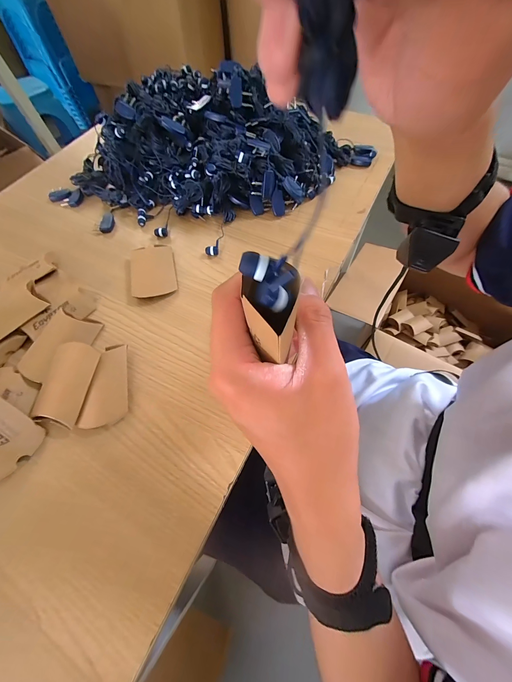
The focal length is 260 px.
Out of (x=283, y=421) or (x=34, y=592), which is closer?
(x=283, y=421)

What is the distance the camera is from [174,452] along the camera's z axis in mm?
261

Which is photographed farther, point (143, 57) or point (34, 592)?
point (143, 57)

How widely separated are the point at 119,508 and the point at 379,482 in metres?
0.291

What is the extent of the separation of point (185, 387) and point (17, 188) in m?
0.517

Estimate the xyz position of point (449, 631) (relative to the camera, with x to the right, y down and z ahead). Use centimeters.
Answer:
(15.2, 22.9, 20.7)

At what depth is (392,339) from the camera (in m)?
0.690

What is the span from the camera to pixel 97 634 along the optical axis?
20.4 centimetres

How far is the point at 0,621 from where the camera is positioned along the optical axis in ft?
0.678

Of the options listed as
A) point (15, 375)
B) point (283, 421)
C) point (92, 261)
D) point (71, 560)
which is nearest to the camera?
point (283, 421)

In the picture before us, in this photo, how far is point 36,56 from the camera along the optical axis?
162.9 centimetres

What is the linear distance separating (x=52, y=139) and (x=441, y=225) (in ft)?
6.139

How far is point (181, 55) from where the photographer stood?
114.1 centimetres

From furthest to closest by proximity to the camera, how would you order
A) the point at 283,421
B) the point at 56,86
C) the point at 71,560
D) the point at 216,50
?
the point at 56,86, the point at 216,50, the point at 71,560, the point at 283,421

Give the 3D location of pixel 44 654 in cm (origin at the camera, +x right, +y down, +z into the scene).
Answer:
(-16.1, 23.8, 19.9)

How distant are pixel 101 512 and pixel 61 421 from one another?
0.097 m

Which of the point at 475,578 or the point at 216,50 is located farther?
the point at 216,50

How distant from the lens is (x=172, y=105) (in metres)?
0.430

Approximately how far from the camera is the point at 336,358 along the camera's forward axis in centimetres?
13.6

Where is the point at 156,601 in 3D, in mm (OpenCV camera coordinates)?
(-80, 210, 211)

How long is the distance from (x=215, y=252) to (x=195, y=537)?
33.2cm

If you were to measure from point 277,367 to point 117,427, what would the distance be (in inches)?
8.83

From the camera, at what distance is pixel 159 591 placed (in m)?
0.214
